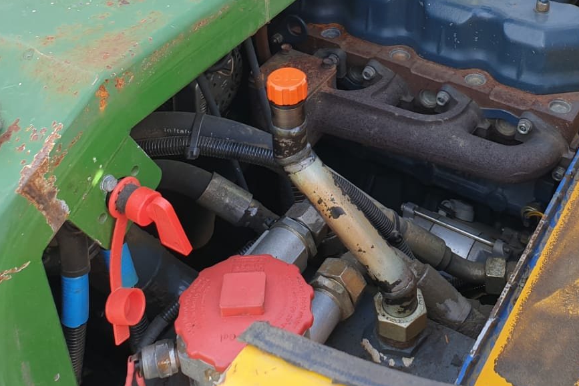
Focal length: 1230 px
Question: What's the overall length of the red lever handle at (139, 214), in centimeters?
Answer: It's 12.7 cm long.

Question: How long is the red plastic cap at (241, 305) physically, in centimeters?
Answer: It's about 11.9 cm long.

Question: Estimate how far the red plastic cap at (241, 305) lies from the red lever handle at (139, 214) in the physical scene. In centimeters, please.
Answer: 12.5 cm

